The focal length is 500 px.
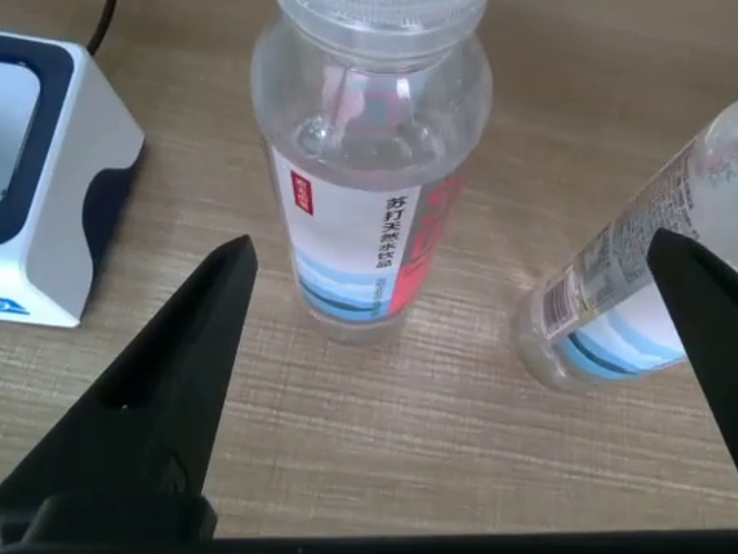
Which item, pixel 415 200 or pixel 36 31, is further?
pixel 36 31

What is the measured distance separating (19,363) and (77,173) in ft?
0.303

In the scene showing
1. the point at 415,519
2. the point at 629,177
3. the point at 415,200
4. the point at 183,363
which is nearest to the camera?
the point at 183,363

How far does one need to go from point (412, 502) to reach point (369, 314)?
0.095m

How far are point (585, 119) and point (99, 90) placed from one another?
269 mm

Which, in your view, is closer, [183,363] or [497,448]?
[183,363]

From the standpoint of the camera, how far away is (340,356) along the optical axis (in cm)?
24.9

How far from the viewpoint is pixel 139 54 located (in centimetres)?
30.5

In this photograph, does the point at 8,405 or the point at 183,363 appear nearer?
the point at 183,363

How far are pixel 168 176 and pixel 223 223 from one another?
0.135 feet

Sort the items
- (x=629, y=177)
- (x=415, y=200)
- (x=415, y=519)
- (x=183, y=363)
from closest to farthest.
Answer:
(x=183, y=363), (x=415, y=200), (x=415, y=519), (x=629, y=177)

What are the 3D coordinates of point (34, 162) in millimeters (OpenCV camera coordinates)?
(-131, -45, 208)

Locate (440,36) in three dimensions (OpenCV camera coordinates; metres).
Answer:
(0.012, -0.041, 0.085)

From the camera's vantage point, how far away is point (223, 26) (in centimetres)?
31.7

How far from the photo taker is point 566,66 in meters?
0.324

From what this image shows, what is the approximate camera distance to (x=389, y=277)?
6.36 inches

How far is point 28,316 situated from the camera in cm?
23.4

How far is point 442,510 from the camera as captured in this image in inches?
8.91

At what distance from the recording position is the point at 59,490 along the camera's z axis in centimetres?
6.7

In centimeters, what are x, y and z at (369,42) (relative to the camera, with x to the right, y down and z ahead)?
(0.0, -4.0, 8.6)

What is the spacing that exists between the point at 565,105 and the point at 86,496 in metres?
0.326

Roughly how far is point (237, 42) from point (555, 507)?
313 mm

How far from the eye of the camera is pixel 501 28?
331mm
